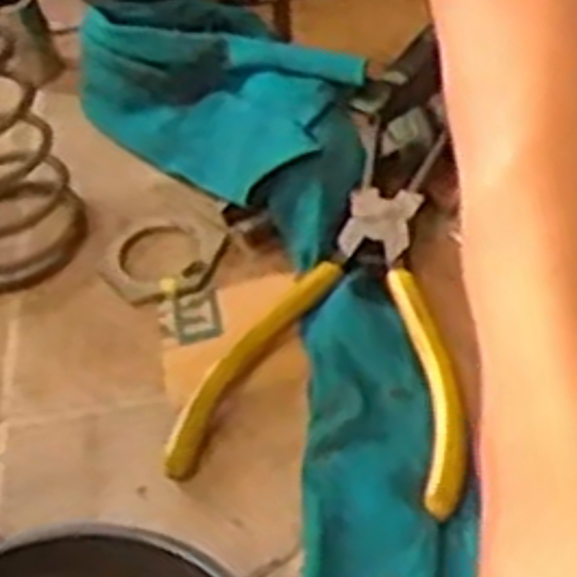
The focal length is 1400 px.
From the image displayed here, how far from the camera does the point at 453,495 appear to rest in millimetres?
396

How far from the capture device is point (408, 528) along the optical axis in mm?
396

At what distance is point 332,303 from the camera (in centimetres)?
44.6

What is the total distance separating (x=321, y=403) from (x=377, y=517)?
4.4 cm

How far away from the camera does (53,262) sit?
48.9 centimetres

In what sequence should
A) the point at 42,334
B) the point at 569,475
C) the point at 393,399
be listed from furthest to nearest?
the point at 42,334, the point at 393,399, the point at 569,475

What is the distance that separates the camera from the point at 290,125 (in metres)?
0.482

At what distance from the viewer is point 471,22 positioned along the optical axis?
0.272m

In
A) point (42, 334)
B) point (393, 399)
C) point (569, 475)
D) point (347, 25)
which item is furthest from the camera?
point (347, 25)

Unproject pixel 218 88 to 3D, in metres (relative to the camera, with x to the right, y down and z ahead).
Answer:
(-0.025, -0.073, 0.511)

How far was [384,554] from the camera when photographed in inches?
15.41

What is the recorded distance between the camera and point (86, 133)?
20.77 inches

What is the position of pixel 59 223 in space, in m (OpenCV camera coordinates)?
(-0.078, -0.023, 0.490)

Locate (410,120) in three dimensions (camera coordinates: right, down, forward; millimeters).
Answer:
(42, -58, 485)

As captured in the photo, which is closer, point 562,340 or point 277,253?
point 562,340

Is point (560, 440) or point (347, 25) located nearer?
point (560, 440)

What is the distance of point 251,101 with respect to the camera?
497 mm

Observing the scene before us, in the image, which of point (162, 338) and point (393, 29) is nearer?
point (162, 338)

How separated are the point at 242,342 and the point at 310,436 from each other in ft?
0.130

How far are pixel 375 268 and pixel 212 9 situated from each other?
144 mm

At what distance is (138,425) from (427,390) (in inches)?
3.55

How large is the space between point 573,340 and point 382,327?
20.8cm

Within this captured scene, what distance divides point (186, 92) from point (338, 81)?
2.20 inches
